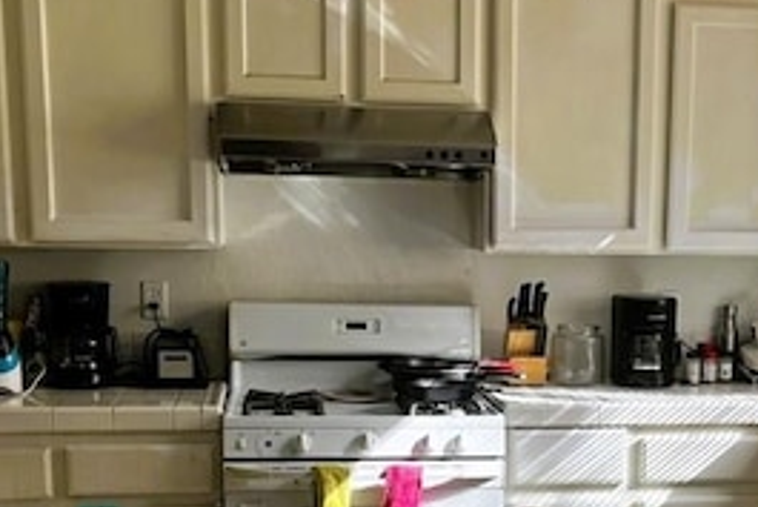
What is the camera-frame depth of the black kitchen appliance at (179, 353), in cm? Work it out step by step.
Edges: (143, 358), (205, 358)
True size parallel to the image plane ~ 18.2 cm
Size in pixels = 205 - 143 = 62 px
Focal length ~ 1270 px
Depth = focal length * true size / size in pixels = 1270 * 18.2 / 62 = 372.8 cm
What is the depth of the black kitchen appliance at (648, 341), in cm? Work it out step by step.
Edges: (644, 294), (644, 387)
True size parallel to the image plane ~ 29.0 cm
Size in pixels = 387 - 294 = 93 px
Depth = focal length * true size / size in pixels = 1270 * 29.0 / 93 = 396.0 cm
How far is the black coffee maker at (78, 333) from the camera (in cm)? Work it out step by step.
Edges: (78, 280), (78, 388)
True size parallel to the image plane ~ 31.0 cm
Size in pixels = 388 - 280 = 108 px
Depth = focal length * true size / size in pixels = 1270 * 31.0 / 108 = 364.5 cm
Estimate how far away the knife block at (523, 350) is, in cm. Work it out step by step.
Edges: (520, 322), (530, 385)
True size parallel to the image plane ~ 20.1 cm
Size in pixels = sqrt((530 - 520)**2 + (385 - 322)**2) = 64 px
Depth = focal length * true size / size in pixels = 1270 * 20.1 / 64 = 398.9 cm
